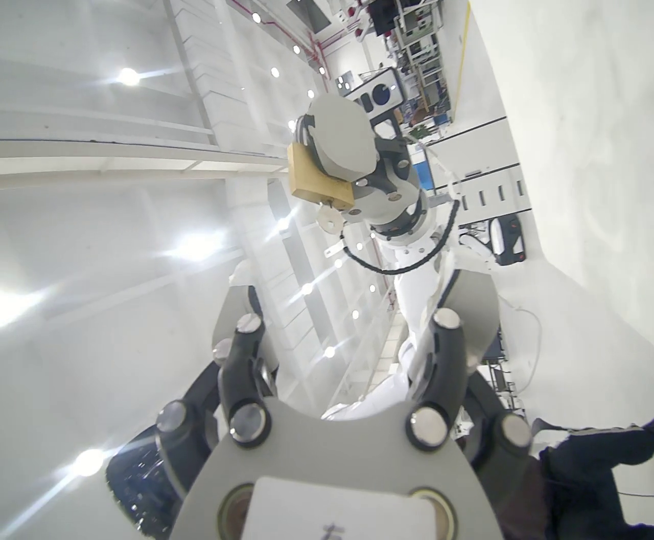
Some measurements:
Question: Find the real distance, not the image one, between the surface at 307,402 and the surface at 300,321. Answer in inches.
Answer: about 54.2 inches

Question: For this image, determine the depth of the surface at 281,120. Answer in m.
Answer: about 4.658 meters

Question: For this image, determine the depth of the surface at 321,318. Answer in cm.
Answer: about 469.2 centimeters

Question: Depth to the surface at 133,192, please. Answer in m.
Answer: about 2.612 meters

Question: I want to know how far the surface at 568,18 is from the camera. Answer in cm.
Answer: about 20.6 centimeters

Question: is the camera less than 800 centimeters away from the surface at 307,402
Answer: yes

